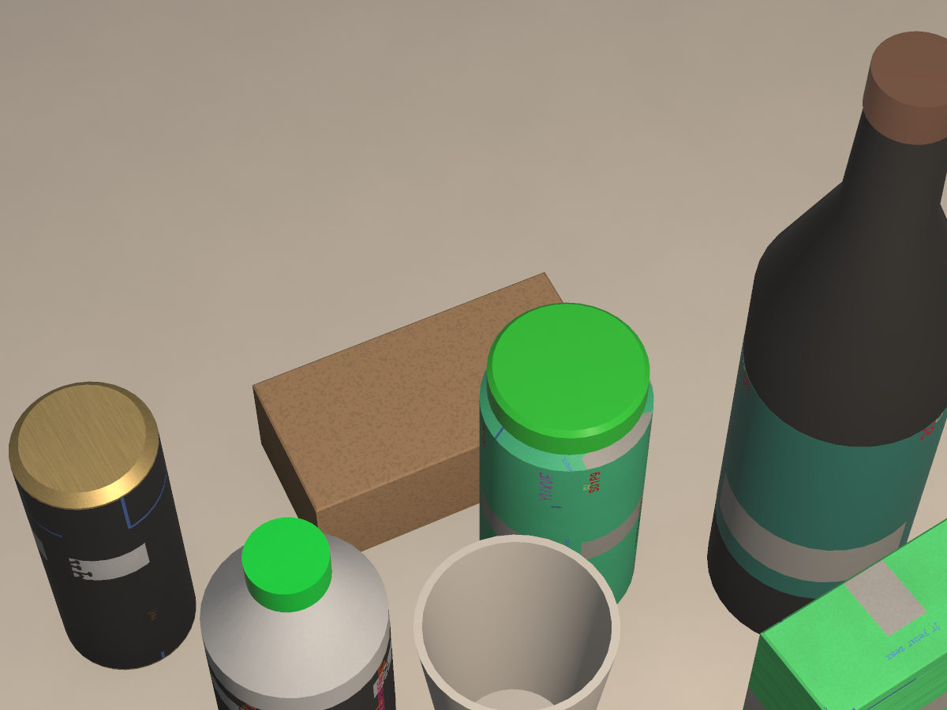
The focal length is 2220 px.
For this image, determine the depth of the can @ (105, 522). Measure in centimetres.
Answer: 78.2 cm
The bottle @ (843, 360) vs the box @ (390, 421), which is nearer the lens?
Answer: the bottle
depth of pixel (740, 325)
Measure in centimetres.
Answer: 97.3 cm
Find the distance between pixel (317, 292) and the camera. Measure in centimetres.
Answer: 98.3 cm
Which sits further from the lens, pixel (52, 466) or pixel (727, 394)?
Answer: pixel (727, 394)
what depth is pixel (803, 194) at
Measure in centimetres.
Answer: 101.4 cm
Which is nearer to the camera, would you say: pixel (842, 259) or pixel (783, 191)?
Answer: pixel (842, 259)
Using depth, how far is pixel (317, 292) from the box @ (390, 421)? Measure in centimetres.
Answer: 11.4 cm
